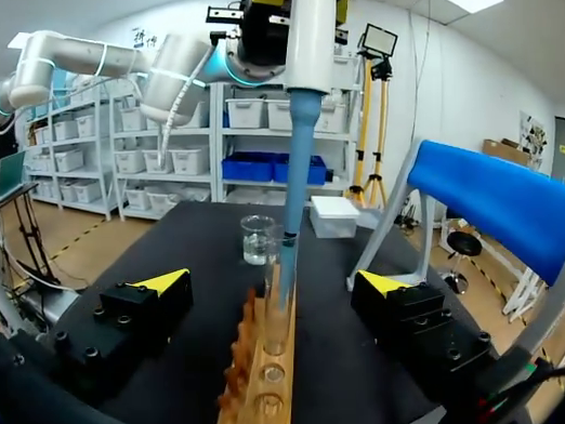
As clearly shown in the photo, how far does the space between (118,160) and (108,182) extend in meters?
0.607

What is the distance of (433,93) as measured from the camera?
1976 millimetres

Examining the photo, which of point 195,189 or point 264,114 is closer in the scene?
point 264,114

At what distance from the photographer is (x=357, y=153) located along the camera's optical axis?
1678 millimetres

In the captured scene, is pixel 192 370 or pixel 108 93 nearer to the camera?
pixel 192 370

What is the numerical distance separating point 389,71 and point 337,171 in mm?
1165

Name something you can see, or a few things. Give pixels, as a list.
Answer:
- clear test tube [277, 315]
- rack [257, 401]

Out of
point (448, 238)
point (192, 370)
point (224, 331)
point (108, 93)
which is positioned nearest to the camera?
point (192, 370)

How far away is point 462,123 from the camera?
2072 millimetres

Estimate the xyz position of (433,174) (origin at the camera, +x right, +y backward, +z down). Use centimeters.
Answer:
(19.1, -24.0, -4.3)

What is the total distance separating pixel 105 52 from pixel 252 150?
1.992 m

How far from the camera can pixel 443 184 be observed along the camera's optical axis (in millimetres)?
217

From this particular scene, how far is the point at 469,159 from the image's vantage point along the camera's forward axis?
0.178 meters

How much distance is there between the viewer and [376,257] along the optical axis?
0.472 meters

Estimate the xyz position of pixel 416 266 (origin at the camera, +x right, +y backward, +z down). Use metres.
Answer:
(0.294, -0.432, 0.125)

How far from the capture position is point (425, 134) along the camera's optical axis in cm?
216.8

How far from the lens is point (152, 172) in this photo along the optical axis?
1.905 metres

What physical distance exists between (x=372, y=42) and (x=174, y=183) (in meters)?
2.242
